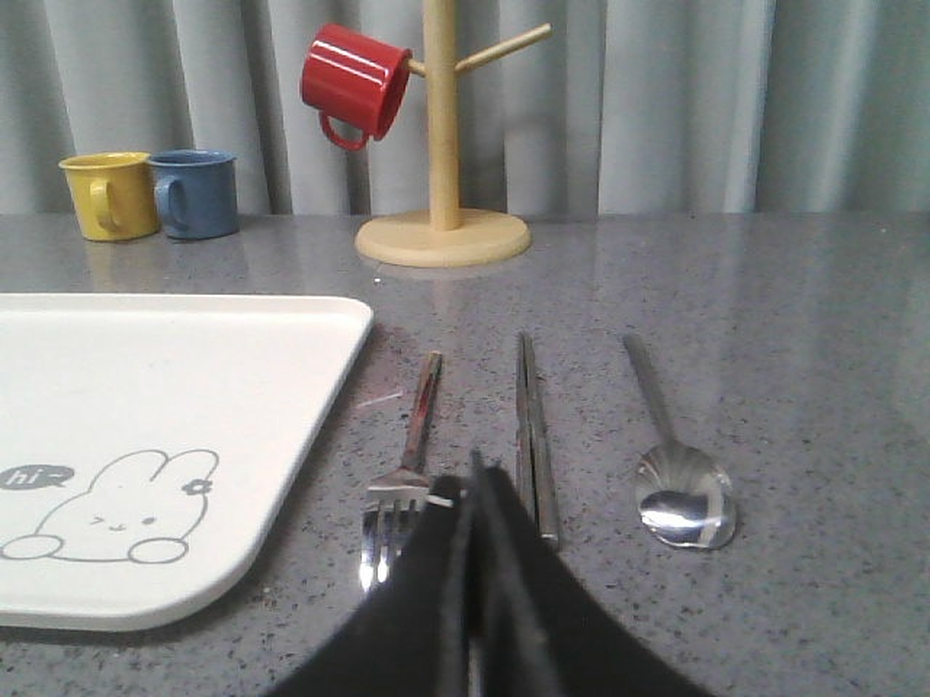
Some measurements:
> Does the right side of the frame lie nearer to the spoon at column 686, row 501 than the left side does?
Yes
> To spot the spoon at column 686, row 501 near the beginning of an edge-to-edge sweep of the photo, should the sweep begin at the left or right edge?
Right
